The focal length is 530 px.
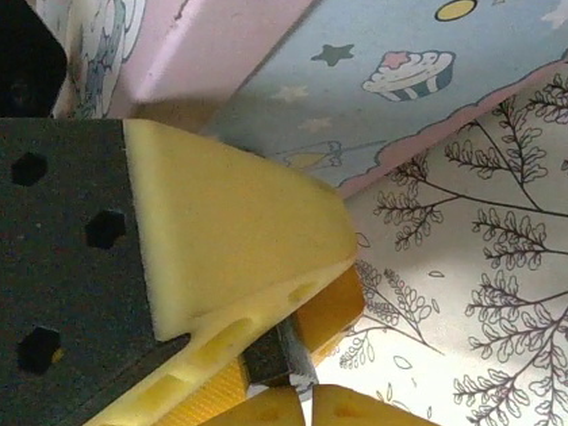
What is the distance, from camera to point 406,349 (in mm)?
143

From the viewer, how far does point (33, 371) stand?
6.7 cm

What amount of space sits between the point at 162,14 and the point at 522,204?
85mm

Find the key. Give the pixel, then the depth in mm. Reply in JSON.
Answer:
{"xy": [300, 377], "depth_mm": 95}

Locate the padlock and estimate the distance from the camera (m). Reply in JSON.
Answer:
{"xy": [267, 357], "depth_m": 0.092}

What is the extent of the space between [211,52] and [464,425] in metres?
0.10

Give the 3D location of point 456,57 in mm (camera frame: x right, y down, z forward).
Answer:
(30, -27, 91)

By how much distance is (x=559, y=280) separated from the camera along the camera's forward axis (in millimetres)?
108

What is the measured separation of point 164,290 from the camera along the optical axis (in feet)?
0.22

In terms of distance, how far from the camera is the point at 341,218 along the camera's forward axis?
0.305ft

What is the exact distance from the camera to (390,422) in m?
0.07

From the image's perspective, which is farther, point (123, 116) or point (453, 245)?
point (453, 245)

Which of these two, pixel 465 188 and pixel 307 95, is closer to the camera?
pixel 307 95

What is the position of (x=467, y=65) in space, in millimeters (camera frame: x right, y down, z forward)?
(33, -27, 94)

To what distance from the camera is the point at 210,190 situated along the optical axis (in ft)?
0.26

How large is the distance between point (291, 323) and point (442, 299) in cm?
5.2

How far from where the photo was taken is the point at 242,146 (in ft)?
0.35

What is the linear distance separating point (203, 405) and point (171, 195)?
0.05m

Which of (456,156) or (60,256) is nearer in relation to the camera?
(60,256)
